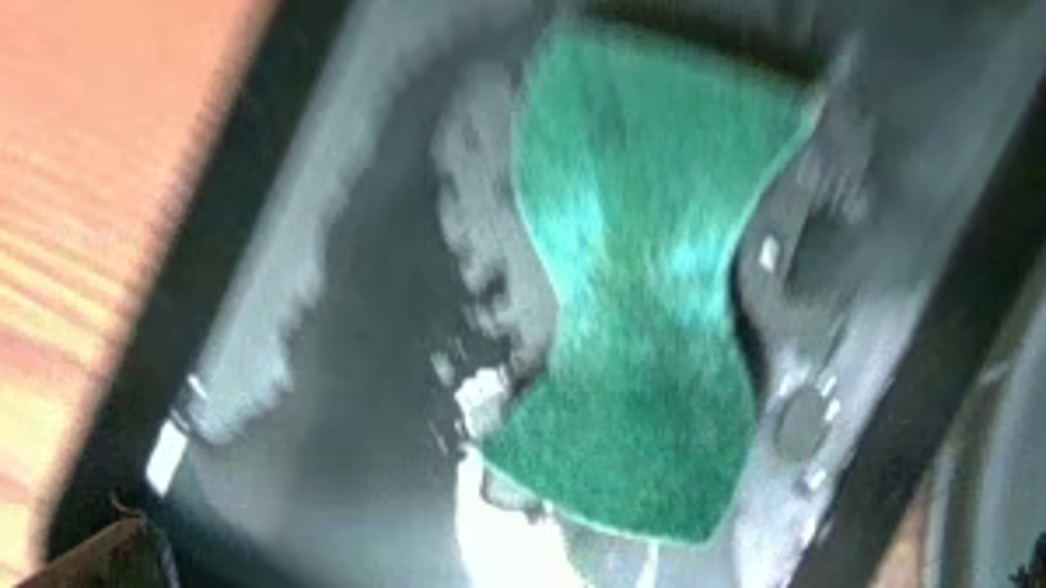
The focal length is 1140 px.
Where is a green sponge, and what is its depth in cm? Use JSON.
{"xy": [662, 131], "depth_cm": 26.6}
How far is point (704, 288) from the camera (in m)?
0.274
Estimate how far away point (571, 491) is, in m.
0.276
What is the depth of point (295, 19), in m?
0.301
